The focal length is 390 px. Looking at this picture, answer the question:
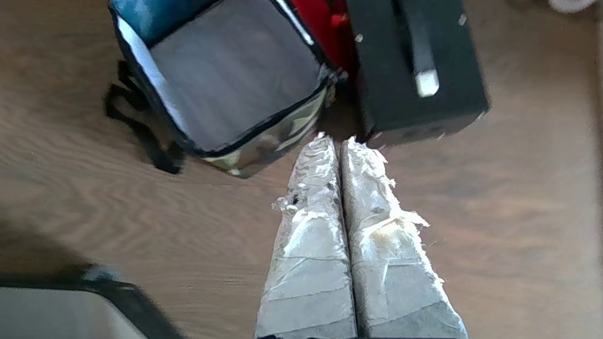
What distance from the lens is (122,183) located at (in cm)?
67.1

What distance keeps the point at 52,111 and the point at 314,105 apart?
1.591 feet

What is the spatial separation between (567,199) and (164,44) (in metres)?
0.747

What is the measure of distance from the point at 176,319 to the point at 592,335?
674 millimetres

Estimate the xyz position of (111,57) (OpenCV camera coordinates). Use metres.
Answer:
(-0.344, -0.202, 0.710)

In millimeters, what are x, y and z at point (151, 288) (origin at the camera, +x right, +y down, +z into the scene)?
(-246, 196, 641)

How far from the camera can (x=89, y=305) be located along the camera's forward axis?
0.394m

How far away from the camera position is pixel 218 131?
67.8 cm

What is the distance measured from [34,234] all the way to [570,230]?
2.955 feet

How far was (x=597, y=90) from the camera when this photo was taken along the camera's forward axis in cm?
67.4

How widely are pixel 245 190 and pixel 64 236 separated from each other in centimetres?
31.5

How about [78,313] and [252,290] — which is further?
[252,290]

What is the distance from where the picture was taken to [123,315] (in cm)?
39.8

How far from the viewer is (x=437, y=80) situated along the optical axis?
1.757 feet

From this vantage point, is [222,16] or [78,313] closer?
[78,313]

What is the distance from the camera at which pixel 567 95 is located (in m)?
0.675

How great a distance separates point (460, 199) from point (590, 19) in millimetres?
405

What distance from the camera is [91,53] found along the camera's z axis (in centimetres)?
71.3

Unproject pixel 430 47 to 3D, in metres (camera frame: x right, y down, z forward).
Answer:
(0.179, -0.169, 0.544)

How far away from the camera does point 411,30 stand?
1.735 ft

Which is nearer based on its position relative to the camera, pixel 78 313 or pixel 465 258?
pixel 78 313
